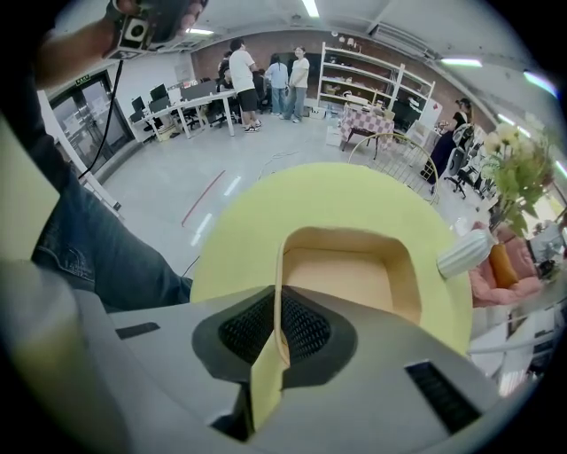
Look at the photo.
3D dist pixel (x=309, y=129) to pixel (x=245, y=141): 138 centimeters
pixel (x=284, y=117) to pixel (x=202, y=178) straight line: 261 centimeters
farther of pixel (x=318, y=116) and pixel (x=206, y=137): pixel (x=318, y=116)
